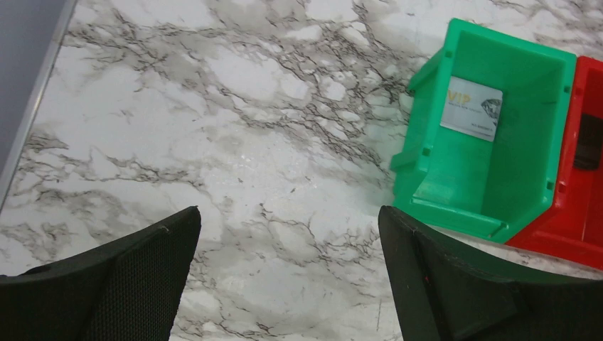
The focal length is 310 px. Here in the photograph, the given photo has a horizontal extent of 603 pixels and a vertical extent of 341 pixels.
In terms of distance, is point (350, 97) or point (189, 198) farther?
point (350, 97)

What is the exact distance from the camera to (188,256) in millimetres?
131

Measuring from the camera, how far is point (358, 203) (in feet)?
1.070

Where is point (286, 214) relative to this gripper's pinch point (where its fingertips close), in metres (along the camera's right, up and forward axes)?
(-0.011, -0.023, 0.171)

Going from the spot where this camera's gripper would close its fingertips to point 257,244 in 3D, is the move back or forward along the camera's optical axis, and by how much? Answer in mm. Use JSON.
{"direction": "forward", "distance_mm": 166}

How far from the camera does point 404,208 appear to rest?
29.0 centimetres

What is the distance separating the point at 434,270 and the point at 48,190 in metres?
0.367

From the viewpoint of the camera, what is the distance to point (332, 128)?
332 millimetres

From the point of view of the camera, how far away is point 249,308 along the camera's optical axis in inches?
12.16

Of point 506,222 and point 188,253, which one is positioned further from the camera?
point 506,222

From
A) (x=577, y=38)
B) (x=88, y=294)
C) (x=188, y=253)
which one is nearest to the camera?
(x=88, y=294)

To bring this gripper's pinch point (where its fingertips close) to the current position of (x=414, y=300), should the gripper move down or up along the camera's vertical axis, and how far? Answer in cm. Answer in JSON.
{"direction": "down", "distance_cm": 2.5}

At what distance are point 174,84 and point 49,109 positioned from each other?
0.422 ft

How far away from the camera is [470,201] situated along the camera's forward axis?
0.332 metres

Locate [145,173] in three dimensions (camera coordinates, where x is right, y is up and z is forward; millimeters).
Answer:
(-163, 1, 314)

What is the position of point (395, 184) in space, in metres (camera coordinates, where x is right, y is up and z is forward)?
(0.096, -0.010, 0.326)

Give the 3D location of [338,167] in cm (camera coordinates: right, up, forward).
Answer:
(3.6, 0.8, 32.8)

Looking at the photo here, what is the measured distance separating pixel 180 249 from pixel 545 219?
0.300m

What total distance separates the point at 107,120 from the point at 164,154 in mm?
69

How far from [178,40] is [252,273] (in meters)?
0.259

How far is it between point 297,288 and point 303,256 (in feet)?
0.105

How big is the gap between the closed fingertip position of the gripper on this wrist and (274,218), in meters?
0.174

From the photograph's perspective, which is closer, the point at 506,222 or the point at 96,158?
the point at 506,222

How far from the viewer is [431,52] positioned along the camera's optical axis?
348 mm

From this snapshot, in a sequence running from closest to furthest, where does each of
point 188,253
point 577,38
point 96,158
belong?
point 188,253, point 96,158, point 577,38

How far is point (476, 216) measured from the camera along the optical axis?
286 millimetres

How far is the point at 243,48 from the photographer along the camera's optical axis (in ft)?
1.095
